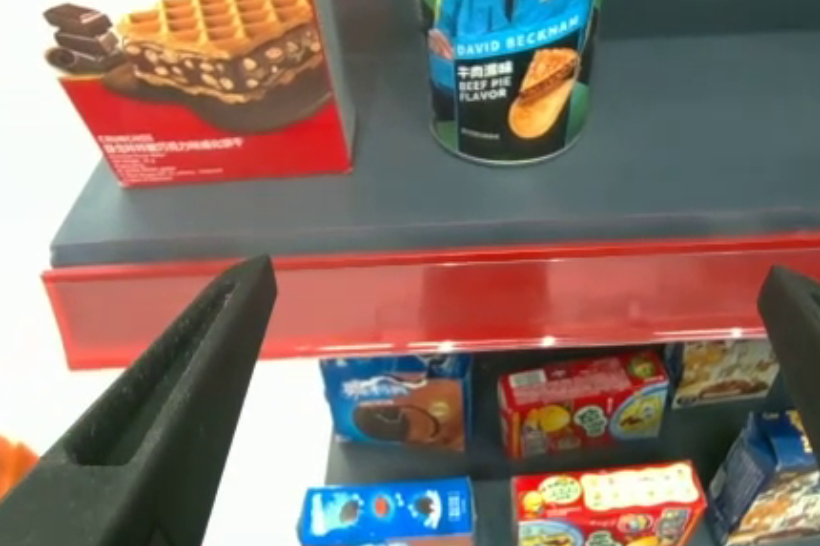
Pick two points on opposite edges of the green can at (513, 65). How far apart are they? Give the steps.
True size ≈ 5.9 cm
Opposite edges: (428, 65), (590, 65)
Apparent size = 590 - 428 = 162 px
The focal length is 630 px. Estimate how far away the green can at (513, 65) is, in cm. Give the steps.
Depth = focal length * true size / apparent size = 630 * 5.9 / 162 = 22.9 cm
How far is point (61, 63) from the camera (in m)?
0.21
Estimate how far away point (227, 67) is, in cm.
21.1
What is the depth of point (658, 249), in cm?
22.5
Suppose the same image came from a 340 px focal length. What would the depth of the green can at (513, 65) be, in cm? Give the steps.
Depth = focal length * true size / apparent size = 340 * 5.9 / 162 = 12.4 cm
